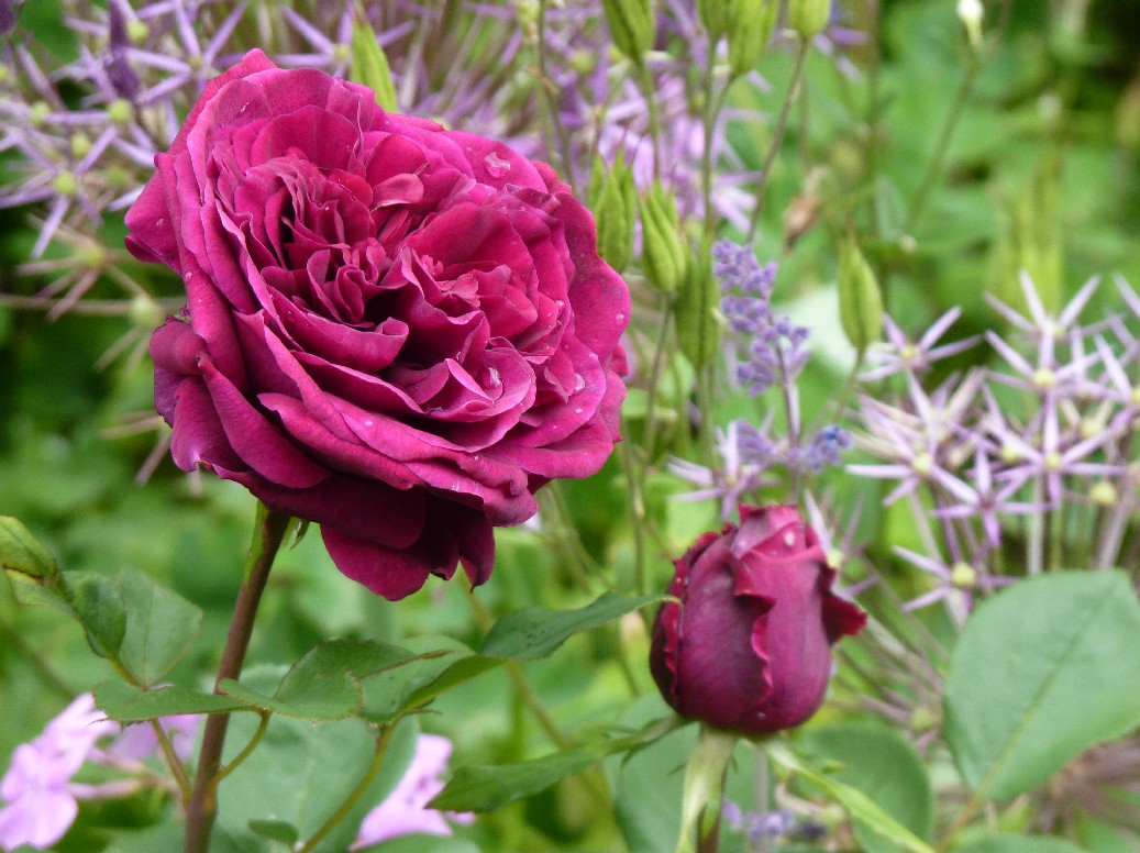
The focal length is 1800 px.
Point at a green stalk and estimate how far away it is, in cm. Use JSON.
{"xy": [777, 135], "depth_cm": 37.1}
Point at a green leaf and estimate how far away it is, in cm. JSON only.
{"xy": [327, 678], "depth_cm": 27.8}
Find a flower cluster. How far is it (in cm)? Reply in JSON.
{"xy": [761, 376], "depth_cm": 35.9}
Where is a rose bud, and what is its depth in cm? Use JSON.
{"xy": [750, 626], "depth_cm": 29.5}
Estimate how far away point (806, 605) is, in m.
0.297
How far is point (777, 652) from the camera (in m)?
0.296
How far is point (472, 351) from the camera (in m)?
0.269
